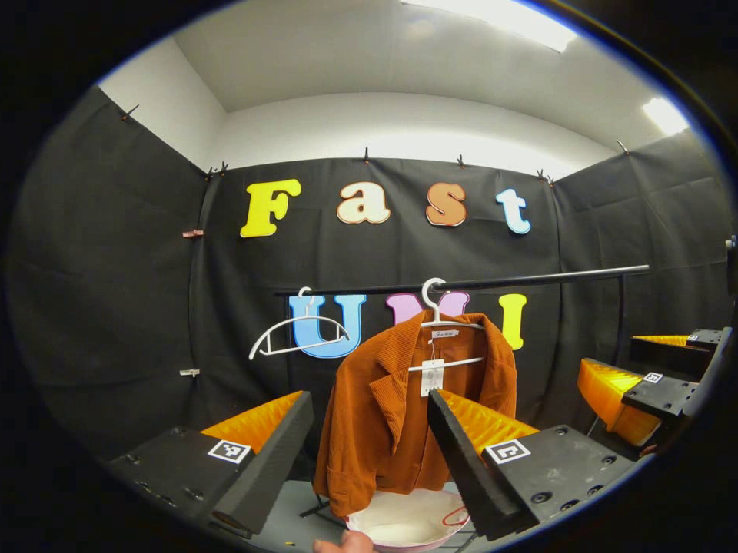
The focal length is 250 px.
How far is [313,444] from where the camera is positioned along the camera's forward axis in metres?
0.86

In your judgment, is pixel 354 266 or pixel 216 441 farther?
pixel 354 266

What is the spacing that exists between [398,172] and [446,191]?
0.25 metres

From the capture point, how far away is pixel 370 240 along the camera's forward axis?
39.66 inches

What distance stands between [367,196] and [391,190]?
113 mm

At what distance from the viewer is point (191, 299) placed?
0.88 m

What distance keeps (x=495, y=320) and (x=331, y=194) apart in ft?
3.12

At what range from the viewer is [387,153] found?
1.14 m

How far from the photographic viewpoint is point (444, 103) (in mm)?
1202

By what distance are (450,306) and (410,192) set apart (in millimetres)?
596

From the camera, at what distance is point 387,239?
100.9cm

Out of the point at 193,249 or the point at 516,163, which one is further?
the point at 516,163

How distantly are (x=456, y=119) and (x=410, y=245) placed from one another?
104.4cm

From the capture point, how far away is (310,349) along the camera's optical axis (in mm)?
911

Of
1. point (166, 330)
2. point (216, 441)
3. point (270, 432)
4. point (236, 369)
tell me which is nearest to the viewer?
point (216, 441)

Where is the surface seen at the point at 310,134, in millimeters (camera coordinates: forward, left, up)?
(1167, 338, 929)

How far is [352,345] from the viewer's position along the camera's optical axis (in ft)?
3.02

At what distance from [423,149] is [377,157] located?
0.836 feet

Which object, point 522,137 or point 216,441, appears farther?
point 522,137

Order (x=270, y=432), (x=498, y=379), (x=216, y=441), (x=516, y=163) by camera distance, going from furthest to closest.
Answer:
(x=516, y=163), (x=498, y=379), (x=270, y=432), (x=216, y=441)

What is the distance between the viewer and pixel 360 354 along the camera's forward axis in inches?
16.11

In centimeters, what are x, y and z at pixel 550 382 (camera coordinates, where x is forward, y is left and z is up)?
(87.9, -91.8, -60.6)

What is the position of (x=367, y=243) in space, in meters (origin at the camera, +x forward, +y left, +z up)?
(1.005, 0.005, 0.157)
